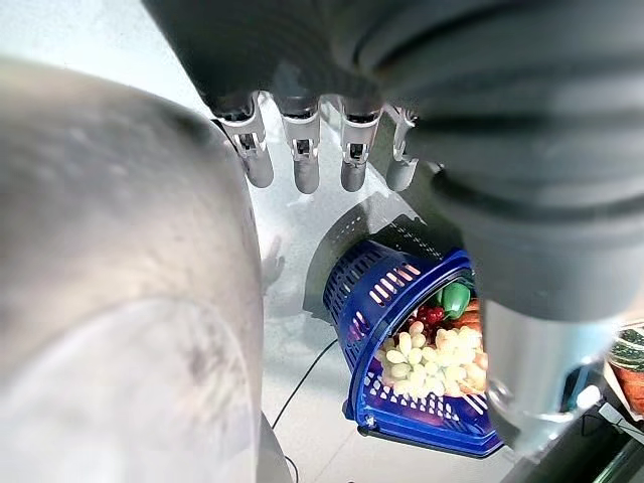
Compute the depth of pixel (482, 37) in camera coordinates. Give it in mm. 43 millimetres
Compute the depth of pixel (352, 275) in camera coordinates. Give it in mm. 681 millimetres
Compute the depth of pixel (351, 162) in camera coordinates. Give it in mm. 167 millimetres
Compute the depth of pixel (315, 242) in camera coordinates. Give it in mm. 777 millimetres
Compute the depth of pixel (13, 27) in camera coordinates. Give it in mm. 478 millimetres
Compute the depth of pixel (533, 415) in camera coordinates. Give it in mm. 82 millimetres
